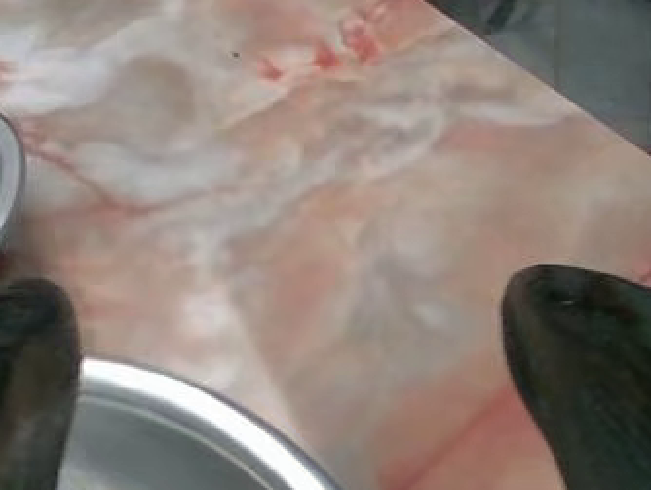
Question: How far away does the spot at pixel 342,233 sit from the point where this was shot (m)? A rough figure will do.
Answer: 0.26 meters.

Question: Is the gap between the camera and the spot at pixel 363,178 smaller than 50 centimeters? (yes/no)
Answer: Yes.

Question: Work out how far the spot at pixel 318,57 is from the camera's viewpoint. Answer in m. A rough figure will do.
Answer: 0.33 meters.

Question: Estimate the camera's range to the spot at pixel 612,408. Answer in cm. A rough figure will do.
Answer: 8 centimeters.

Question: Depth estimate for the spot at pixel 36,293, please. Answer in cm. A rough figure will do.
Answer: 9 centimeters.

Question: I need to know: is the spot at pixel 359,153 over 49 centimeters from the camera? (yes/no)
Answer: No.

